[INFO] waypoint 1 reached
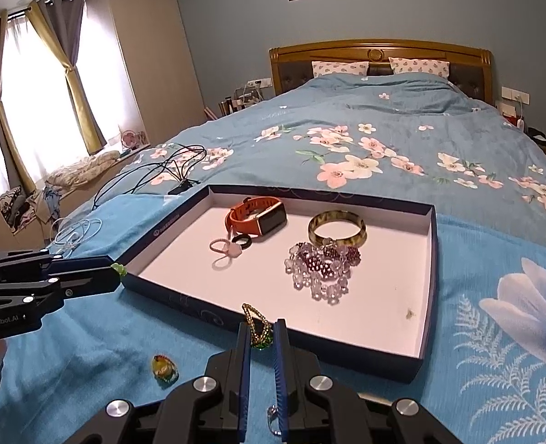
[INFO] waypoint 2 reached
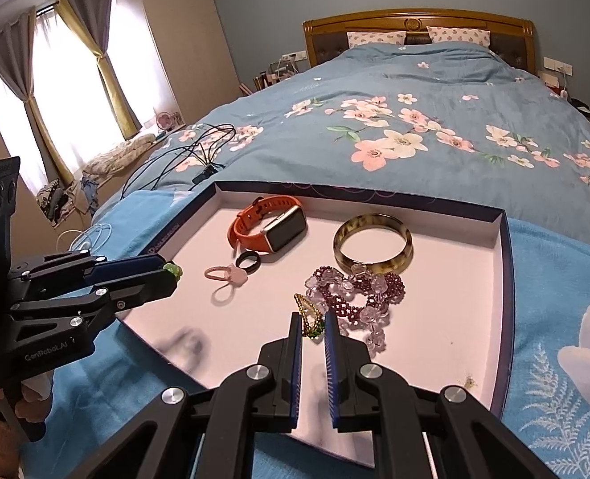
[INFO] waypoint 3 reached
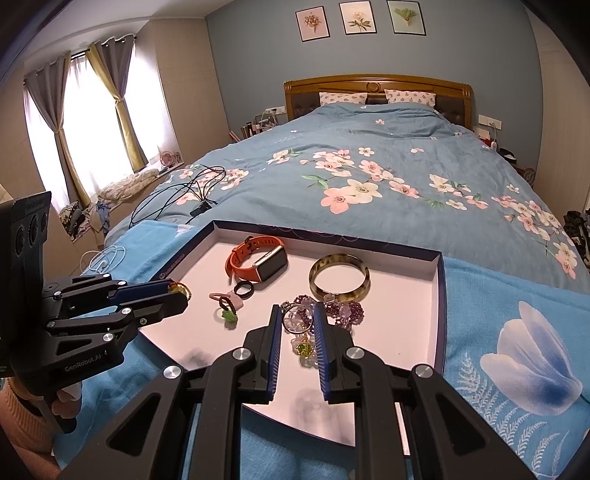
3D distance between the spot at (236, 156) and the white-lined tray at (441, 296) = 3.7 feet.
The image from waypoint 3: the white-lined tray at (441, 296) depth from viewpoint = 0.5 feet.
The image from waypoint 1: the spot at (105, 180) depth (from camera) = 6.6 feet.
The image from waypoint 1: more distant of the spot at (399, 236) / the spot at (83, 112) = The spot at (83, 112).
